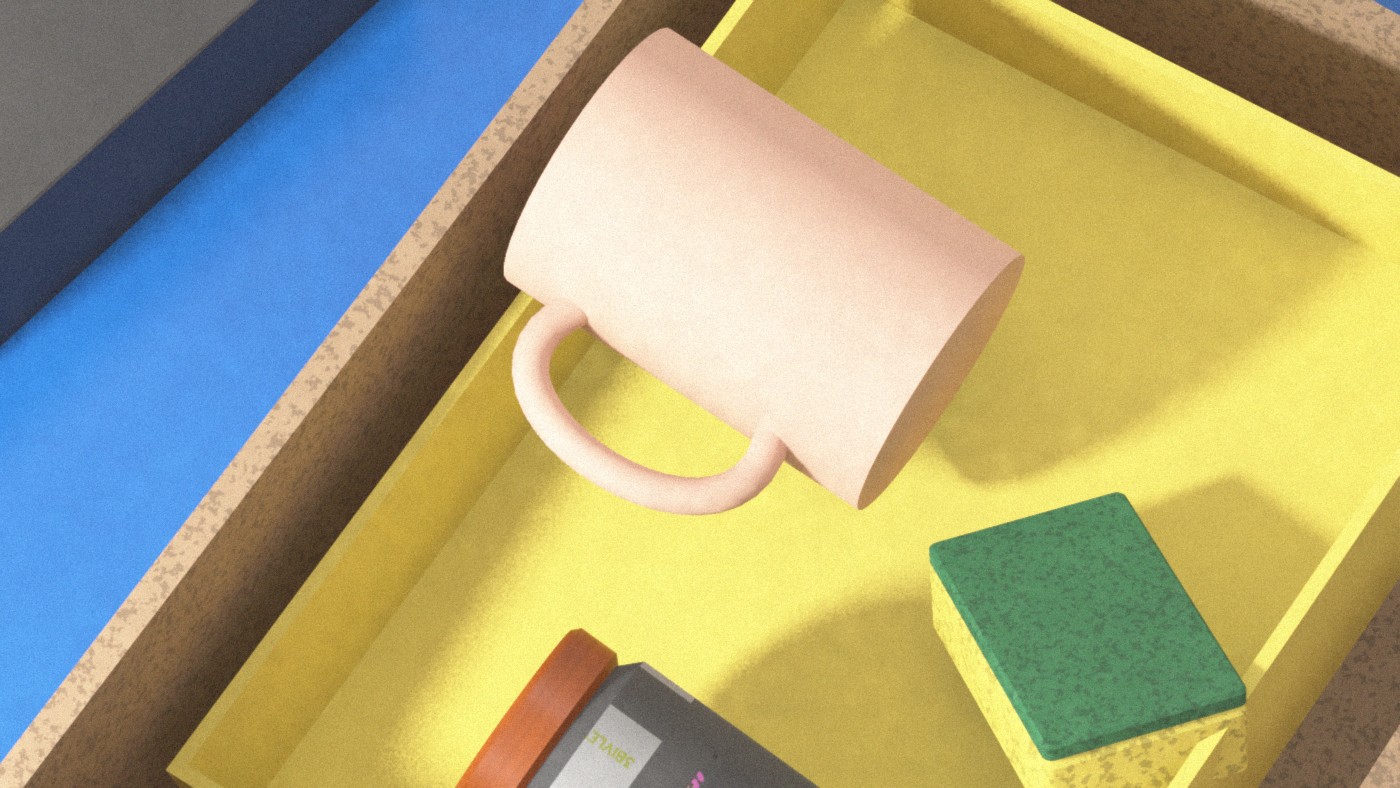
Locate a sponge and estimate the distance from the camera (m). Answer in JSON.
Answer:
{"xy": [1085, 649], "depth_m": 1.342}

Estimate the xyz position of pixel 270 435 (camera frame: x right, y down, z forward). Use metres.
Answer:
(-0.112, 0.011, 1.374)

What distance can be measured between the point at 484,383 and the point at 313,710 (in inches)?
3.97

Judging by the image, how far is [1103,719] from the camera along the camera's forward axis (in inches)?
52.01

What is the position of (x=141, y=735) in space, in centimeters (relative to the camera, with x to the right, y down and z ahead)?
(-14.8, 9.1, 139.7)

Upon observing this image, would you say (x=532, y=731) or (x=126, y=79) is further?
(x=126, y=79)

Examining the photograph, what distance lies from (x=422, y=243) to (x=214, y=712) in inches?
5.36

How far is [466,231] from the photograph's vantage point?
1417 mm

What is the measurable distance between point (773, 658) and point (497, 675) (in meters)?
0.077

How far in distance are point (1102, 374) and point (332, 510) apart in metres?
0.214

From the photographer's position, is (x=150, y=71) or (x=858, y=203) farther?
(x=150, y=71)

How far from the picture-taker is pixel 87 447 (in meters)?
1.503

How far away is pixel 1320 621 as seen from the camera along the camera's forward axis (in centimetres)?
135.4

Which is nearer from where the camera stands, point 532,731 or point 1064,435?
point 532,731

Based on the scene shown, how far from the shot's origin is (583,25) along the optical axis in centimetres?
142.8

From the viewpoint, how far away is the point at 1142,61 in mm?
1420

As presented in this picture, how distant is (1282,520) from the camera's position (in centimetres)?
140.4

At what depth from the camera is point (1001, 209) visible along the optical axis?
146.2 cm
